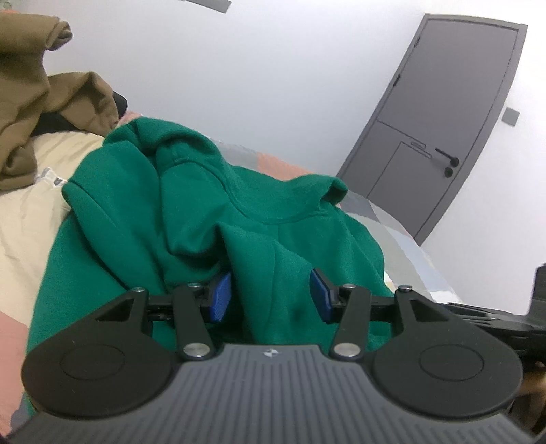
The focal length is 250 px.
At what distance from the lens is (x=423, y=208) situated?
3.958 ft

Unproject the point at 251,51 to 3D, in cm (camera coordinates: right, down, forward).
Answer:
(-13.9, -99.3, 126.4)

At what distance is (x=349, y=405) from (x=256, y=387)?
0.022m

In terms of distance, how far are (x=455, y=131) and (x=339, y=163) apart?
942mm

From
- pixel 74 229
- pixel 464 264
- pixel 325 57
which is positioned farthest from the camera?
pixel 325 57

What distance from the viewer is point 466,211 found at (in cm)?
97.2

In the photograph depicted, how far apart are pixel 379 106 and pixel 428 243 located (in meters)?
1.078

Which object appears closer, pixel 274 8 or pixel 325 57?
pixel 274 8

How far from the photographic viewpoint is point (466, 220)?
0.965m

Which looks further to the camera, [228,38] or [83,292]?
[228,38]

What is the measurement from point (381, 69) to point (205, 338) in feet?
6.466

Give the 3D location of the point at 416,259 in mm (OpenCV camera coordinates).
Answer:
(435, 124, 692)

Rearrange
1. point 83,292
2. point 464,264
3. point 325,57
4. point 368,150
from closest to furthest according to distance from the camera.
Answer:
point 83,292, point 464,264, point 325,57, point 368,150

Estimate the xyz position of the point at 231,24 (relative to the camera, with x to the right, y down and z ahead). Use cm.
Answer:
(-25.0, -112.0, 113.4)

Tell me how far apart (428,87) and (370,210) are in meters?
1.139

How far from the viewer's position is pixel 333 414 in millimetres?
41

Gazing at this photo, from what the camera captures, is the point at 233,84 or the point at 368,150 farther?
the point at 368,150

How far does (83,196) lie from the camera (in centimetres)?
19.1

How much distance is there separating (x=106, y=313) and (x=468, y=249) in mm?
1287

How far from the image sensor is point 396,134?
1471 millimetres

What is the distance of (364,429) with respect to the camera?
0.036m

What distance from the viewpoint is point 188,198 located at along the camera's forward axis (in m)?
0.223

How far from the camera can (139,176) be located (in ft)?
0.832
